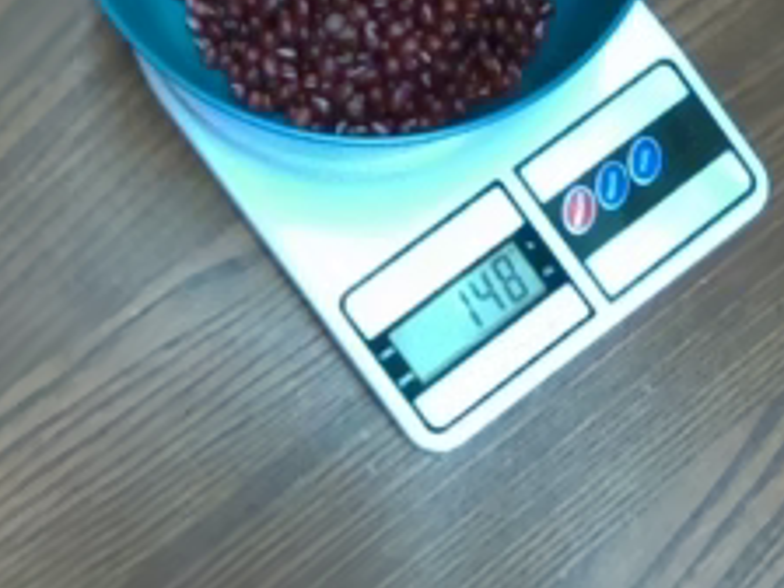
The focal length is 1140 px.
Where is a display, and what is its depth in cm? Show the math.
Position in the image: (491, 292)
Opposite edges: (407, 359), (529, 265)
Size in the image = √((529 - 407)² + (359 - 265)²) = 154 px
Real size ≈ 5.1 cm
Depth = focal length · real size / size in the image = 1140 · 5.1 / 154 = 37.8 cm
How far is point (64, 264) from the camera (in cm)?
38.5
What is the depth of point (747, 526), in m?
0.39
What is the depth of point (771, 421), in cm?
39.2
